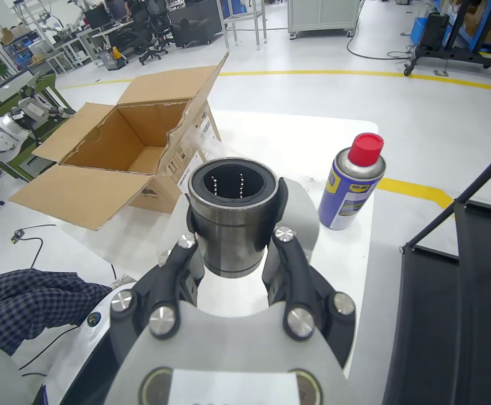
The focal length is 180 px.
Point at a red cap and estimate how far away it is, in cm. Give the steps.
Position in the image: (367, 145)
Edges: (358, 165), (373, 133)
Apparent size = √((373 − 358)² + (165 − 133)²) = 35 px
Actual size ≈ 4.5 cm
Distance from the camera = focal length × actual size / apparent size = 180 × 4.5 / 35 = 23.1 cm
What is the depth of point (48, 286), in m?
0.605
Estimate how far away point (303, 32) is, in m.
3.149
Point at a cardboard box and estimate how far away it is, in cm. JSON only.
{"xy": [130, 152], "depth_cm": 58.0}
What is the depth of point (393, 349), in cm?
65.5
